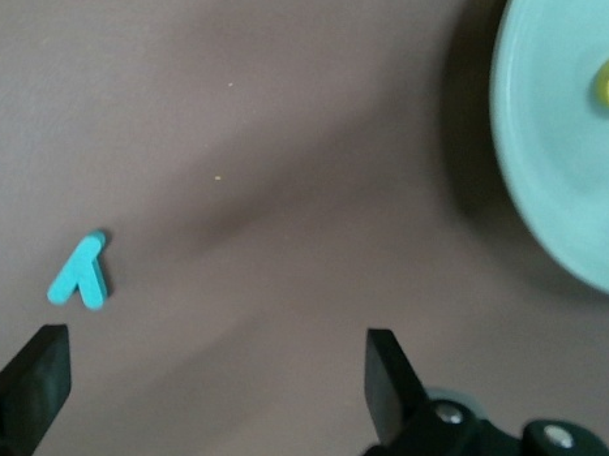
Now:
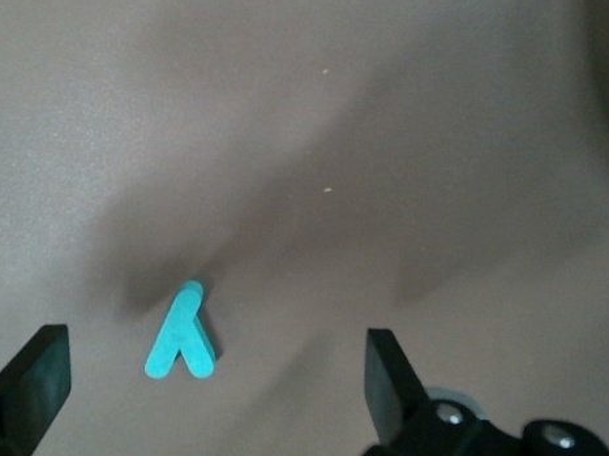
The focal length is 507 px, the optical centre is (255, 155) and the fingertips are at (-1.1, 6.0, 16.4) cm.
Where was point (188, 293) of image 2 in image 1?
[92, 240]
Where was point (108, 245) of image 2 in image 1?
[34, 191]
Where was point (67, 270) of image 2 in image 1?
out of view
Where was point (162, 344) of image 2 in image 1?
[64, 276]
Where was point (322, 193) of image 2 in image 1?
[213, 180]
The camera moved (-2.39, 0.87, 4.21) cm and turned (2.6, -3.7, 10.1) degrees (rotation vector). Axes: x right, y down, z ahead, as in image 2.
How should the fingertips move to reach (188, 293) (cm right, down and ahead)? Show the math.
Same point in image 1: (92, 240)
Lens distortion: small
Corrected for the turn = (92, 240) rotated by (-2.6, 3.7, -10.1) degrees = (145, 286)
Disparity in x = 145 - 188 = -43 px
Pixels from centre = 145 - 255 = -110 px
Depth = (focal length * move right - pixels from centre * move ahead) / disparity = (507 * (-2.39) - (-110) * 4.21) / (-43) = (-1211.73 - (-463.1)) / (-43) = -748.63 / (-43) = 17.4 cm
Right of the camera = (x - centre x) * depth / focal length = (188 - 255) * 17.4 / 507 = -2.3 cm
Down from the camera = (y - centre y) * depth / focal length = (293 - 155) * 17.4 / 507 = 4.7 cm
Offset = (right, down, depth) - fingertips = (-2.3, 4.7, 17.4) - (-1.1, 6.0, 16.4) = (-1.2, -1.3, 1.0) cm
If I closed now, would that point be between the fingertips? maybe
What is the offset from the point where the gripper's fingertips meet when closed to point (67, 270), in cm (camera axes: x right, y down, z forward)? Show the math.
Same point in image 1: out of view, so can't triangulate
Depth by eye ~ 17.5 cm
Right of the camera = (x - centre x) * depth / focal length = (67 - 255) * 17.5 / 507 = -6.5 cm
Down from the camera = (y - centre y) * depth / focal length = (270 - 155) * 17.5 / 507 = 4.0 cm
Offset = (right, down, depth) - fingertips = (-6.5, 4.0, 17.5) - (-1.1, 6.0, 16.4) = (-5.4, -2.0, 1.1) cm
If I closed now, would that point be between the fingertips? no
